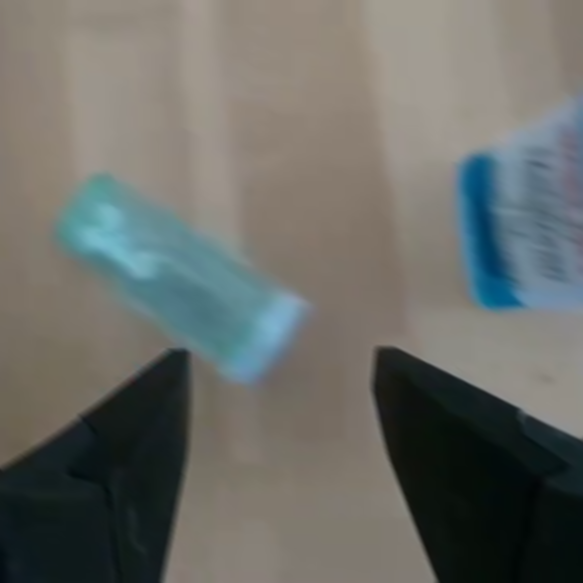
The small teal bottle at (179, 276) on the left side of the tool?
yes

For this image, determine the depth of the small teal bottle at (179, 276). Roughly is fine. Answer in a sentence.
The distance from the camera to the small teal bottle at (179, 276) is 14 centimetres.

